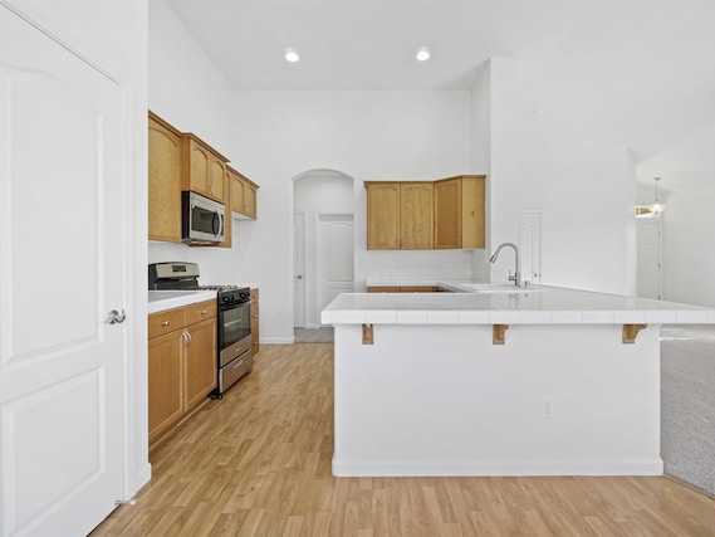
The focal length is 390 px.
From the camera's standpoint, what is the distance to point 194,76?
423 centimetres

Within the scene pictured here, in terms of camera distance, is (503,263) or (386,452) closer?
(386,452)

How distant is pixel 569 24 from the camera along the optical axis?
3.75m

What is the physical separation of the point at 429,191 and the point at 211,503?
4200 mm

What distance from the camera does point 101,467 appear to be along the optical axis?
1.75 meters

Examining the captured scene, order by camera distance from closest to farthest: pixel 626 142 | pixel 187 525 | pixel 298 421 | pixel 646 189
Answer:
pixel 187 525
pixel 298 421
pixel 626 142
pixel 646 189

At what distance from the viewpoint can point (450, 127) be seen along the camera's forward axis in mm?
5332

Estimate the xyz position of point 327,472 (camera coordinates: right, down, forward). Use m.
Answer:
(-0.16, 1.11, 2.11)

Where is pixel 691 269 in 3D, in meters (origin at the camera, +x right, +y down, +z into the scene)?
(7.11, 0.03, 7.93)

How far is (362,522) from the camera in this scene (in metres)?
1.69

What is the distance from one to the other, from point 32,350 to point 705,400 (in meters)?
4.38

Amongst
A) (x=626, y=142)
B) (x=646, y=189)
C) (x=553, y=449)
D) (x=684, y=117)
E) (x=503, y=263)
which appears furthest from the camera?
(x=646, y=189)

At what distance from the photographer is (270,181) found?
5.49m

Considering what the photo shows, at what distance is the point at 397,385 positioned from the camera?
2.06 meters

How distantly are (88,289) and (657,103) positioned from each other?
22.0 feet

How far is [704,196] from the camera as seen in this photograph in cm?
759

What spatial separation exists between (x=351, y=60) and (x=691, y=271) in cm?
830

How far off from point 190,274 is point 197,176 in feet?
3.08

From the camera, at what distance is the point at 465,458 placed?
2032 mm

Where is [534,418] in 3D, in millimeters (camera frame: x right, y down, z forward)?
(946, 796, 2019)

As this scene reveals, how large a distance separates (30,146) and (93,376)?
3.09 ft

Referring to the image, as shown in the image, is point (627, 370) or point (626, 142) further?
point (626, 142)

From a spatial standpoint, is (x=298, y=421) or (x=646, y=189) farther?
(x=646, y=189)
